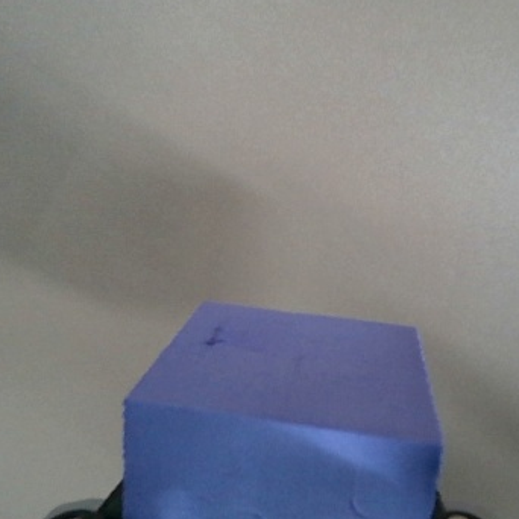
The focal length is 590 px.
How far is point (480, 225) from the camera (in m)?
0.264
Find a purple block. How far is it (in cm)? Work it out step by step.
Position in the image: (283, 434)
Edge pixels: (126, 463), (439, 463)
Span in the image = 439 - 126 = 313 px
Real span ≈ 5.8 cm
Distance = focal length * real span / span in the image = 590 * 5.8 / 313 = 10.9 cm
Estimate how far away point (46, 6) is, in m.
0.234
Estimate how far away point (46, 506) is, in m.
0.311
